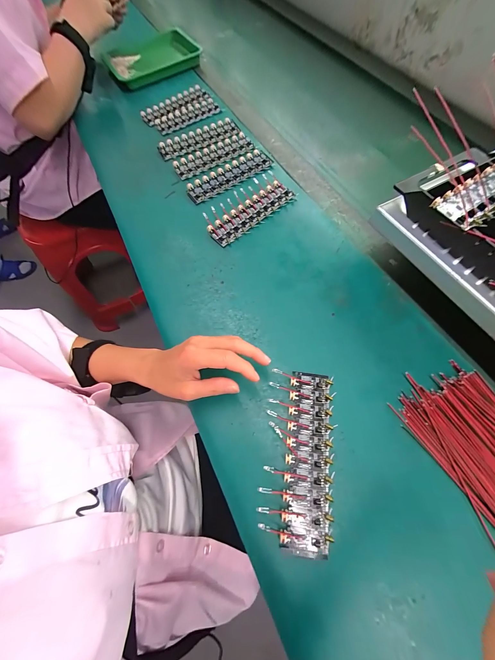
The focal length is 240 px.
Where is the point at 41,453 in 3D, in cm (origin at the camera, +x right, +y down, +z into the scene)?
(-14.9, 8.9, 17.6)

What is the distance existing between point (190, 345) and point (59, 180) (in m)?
0.71

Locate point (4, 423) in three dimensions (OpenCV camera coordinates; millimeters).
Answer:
(-168, 65, 168)

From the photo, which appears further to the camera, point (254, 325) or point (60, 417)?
point (254, 325)

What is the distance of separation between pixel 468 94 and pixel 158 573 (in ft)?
3.26

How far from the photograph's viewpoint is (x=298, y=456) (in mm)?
247

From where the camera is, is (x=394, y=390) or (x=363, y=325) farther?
(x=363, y=325)

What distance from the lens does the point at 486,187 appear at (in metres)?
0.26

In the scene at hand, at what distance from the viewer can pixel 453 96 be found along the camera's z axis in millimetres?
544

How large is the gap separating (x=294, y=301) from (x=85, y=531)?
300mm

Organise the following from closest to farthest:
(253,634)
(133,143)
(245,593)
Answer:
(245,593) → (253,634) → (133,143)

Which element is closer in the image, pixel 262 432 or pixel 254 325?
pixel 262 432

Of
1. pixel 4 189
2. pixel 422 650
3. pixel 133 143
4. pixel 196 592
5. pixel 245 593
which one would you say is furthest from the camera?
pixel 4 189

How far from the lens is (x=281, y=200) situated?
15.77 inches

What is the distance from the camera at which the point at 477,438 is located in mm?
242

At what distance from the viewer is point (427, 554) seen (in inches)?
8.51

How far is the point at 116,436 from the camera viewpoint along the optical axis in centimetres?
23.2

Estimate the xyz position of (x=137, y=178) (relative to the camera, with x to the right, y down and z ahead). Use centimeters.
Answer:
(-21.1, -29.0, 46.7)

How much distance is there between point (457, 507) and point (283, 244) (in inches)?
13.86

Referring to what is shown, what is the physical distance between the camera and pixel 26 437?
0.17 metres

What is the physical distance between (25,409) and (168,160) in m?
0.47

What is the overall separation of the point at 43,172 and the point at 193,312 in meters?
0.62

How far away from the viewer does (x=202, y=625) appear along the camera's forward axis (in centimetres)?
34.0
